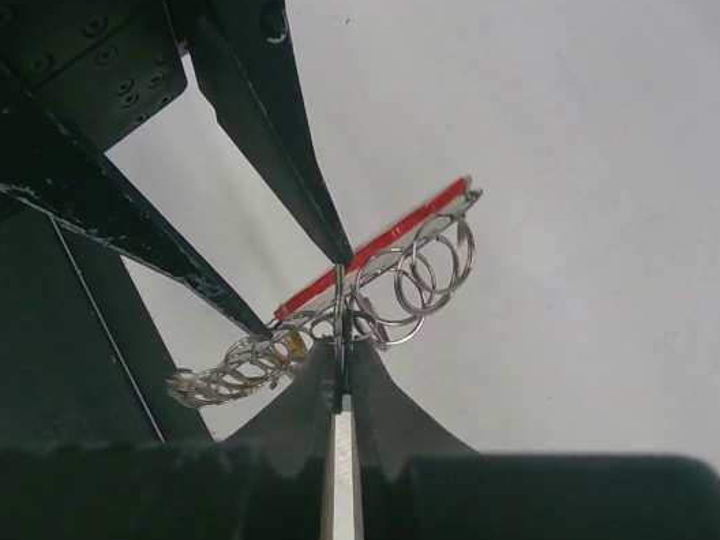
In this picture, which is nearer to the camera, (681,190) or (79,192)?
(79,192)

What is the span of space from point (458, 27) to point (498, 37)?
0.131 ft

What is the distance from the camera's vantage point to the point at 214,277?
0.157m

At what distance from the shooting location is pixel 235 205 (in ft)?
1.464

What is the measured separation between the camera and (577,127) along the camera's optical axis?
512mm

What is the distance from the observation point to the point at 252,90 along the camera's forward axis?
0.135 meters

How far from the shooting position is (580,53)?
1.735ft

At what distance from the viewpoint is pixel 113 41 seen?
0.128 m

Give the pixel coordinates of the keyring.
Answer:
(338, 307)

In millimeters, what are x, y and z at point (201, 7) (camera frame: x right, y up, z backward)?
(-39, 64, -130)

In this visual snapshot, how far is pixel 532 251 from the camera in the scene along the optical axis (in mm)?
481

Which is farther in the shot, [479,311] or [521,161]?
[521,161]

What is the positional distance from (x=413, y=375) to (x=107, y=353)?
0.245 metres

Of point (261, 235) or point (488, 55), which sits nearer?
point (261, 235)

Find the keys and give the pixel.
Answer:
[218, 372]

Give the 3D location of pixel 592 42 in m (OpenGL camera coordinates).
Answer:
(0.230, 0.225, -0.534)

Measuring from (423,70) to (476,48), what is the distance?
0.197 feet

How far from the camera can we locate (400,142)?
0.480 meters

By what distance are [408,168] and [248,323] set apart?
32.8cm
